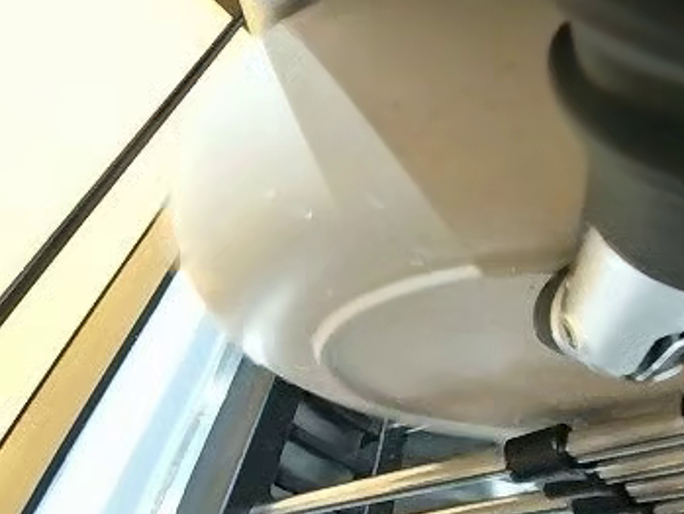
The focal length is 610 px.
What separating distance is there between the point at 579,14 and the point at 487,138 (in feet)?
0.126

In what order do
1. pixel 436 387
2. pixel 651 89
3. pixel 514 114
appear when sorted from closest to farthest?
pixel 651 89 → pixel 514 114 → pixel 436 387

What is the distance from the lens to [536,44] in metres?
0.087

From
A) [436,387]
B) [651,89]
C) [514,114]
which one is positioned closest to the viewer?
[651,89]

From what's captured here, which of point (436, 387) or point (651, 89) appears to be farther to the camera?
point (436, 387)

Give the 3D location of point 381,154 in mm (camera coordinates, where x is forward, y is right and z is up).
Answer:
(106, 7, 18)

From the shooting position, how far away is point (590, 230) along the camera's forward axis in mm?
89

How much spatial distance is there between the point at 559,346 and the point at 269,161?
0.062 meters

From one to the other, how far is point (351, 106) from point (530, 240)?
0.038 meters

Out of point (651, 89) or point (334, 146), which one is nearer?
point (651, 89)

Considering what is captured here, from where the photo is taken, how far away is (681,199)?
0.213 ft

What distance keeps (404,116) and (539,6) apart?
28 mm

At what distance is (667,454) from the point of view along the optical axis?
0.449ft

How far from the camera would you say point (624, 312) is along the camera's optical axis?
0.088 m

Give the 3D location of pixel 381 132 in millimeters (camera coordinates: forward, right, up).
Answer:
(103, 7, 21)

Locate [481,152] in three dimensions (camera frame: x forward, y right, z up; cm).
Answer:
(9.7, 2.3, 1.7)

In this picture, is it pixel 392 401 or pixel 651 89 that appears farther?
pixel 392 401

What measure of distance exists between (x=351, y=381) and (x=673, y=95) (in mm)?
108

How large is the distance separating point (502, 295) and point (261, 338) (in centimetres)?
5.1

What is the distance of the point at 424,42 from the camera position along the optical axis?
9.8cm

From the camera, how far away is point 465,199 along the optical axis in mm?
102

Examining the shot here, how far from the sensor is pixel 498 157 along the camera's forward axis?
0.096 m

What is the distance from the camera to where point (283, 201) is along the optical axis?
116 millimetres
